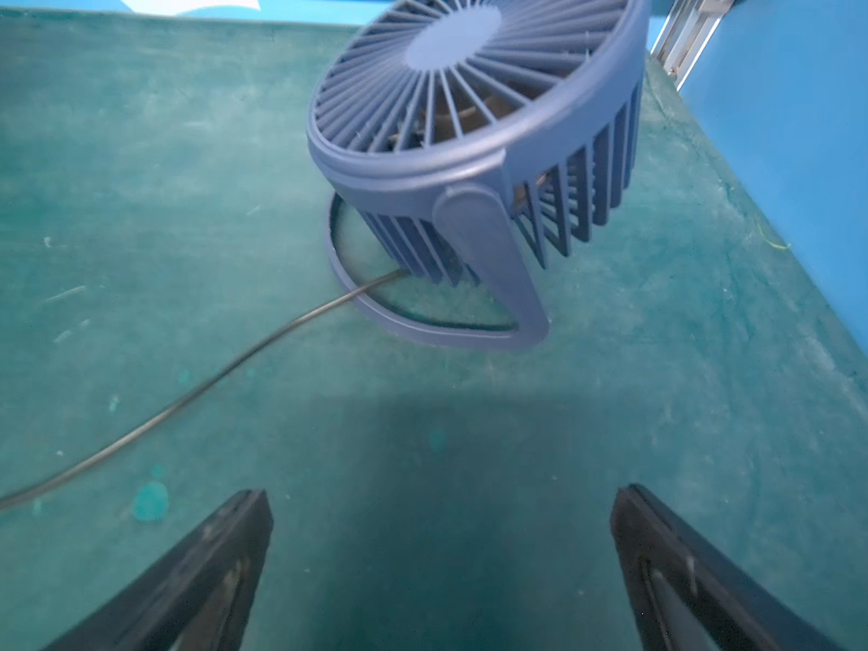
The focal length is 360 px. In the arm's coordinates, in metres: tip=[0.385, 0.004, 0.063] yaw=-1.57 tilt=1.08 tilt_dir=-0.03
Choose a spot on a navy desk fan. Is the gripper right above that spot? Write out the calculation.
Navy desk fan: at (474, 129)
Where the gripper would land: (434, 541)
Gap right in the picture ≈ 0.003 m
Gap up in the picture ≈ 0.092 m
Picture right, in the arm's axes = (cos(yaw), sin(yaw)) = (cos(-1.57), sin(-1.57)) = (0.001, -1.000)
Picture up, in the arm's axes = (-sin(yaw), cos(yaw)) = (1.000, 0.001)
Move = gap right · picture right + gap up · picture up = 0.003 · (0.001, -1.000) + 0.092 · (1.000, 0.001) = (0.092, -0.003) m
Target = tip + move = (0.385, 0.004) + (0.092, -0.003) = (0.477, 0.001) m
Length of the move = √(0.092² + (-0.003)²) = 0.092 m
Lined up (within 0.02 m)? 0.092 ≥ 0.02, so no
